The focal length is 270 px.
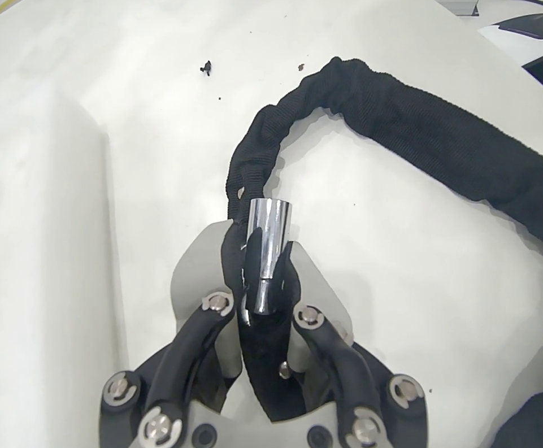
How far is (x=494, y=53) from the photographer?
182 mm

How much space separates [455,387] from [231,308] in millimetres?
104

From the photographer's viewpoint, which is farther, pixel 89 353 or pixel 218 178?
pixel 218 178

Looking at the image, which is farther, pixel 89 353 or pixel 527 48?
pixel 527 48

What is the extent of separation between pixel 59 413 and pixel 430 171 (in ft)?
0.68

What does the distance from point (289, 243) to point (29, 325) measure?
0.403 feet

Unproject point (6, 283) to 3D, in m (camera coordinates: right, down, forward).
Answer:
(-0.133, 0.029, 0.123)

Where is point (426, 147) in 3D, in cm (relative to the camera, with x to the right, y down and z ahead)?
(8.1, -4.0, 14.5)

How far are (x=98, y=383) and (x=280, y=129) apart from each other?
161mm

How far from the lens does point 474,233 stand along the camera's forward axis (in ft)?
0.45

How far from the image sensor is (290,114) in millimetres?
160

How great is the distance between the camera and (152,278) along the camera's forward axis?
15.3 centimetres

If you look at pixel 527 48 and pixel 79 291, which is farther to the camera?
pixel 527 48

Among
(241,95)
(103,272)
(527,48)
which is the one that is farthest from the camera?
(527,48)

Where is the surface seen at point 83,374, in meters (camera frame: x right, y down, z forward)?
(-0.085, 0.068, 0.112)

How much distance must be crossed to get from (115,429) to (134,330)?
0.311ft

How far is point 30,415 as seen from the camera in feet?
0.30

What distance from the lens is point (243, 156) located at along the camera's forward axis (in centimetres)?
15.1

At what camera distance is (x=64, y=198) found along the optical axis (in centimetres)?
14.5

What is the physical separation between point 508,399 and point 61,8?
52.0 centimetres

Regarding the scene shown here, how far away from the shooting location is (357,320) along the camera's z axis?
0.418 ft

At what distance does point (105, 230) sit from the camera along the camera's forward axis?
167mm

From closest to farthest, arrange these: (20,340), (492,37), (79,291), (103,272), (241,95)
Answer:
(20,340)
(79,291)
(103,272)
(241,95)
(492,37)
